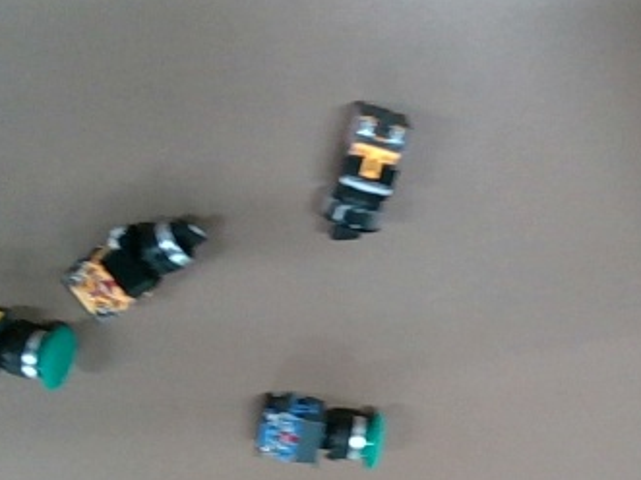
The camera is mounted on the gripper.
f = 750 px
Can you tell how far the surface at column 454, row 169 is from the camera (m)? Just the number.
0.443
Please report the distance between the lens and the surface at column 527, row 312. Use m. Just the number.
0.475
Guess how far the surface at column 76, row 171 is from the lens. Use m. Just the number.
0.448
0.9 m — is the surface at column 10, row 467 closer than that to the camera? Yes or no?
yes
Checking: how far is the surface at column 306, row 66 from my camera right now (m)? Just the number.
0.425
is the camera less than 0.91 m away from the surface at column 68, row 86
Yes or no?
yes
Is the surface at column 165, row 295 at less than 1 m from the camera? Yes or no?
yes
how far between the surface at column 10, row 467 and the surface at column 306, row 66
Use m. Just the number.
0.328
